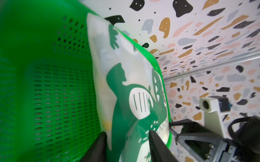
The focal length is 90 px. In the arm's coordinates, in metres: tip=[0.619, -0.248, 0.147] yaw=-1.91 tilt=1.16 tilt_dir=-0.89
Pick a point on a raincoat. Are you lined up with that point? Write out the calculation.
Raincoat: pixel (126, 84)
Going straight down, the gripper lands at: (76, 132)
Offset right in the image: about -0.023 m (measured parallel to the ground, though from here the point appears right of the landing spot)
Offset up in the image: about 0.042 m
Image right, in the arm's axes = (cos(yaw), sin(yaw)) = (cos(-1.91), sin(-1.91)) = (-0.333, -0.943)
Image up, in the arm's axes = (-sin(yaw), cos(yaw)) = (0.943, -0.333)
Move = offset right * image right + offset up * image up = -0.023 * (-0.333, -0.943) + 0.042 * (0.943, -0.333) = (0.047, 0.008) m
Goal = tip + move = (0.619, -0.248) + (0.047, 0.008) = (0.666, -0.240) m
Distance to move = sqrt(0.047^2 + 0.008^2) = 0.048 m
Lined up (within 0.02 m)? 0.048 >= 0.02, so no
